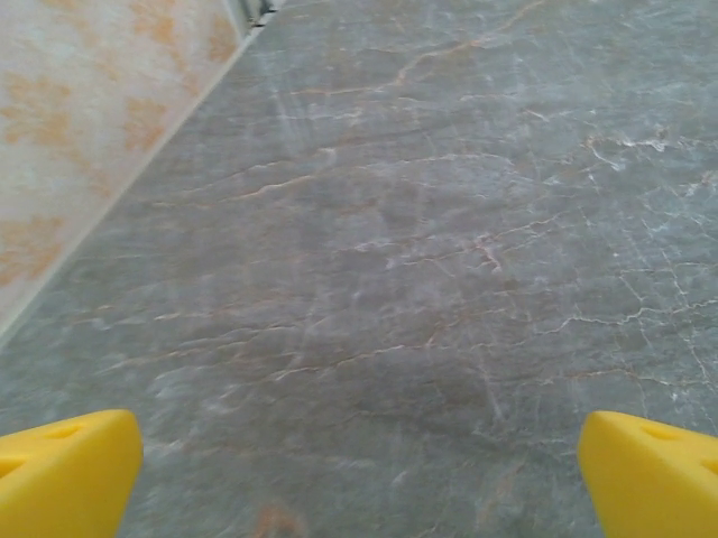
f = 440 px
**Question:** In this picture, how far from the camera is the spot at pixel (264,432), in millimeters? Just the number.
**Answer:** 172

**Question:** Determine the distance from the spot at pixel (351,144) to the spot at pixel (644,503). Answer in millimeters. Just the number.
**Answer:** 233

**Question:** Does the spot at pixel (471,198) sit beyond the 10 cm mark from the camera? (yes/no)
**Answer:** Yes

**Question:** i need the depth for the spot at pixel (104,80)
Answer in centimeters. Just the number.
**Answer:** 33.5

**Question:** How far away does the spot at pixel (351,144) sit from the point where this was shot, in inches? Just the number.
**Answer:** 10.6

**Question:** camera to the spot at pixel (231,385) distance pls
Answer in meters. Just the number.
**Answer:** 0.187

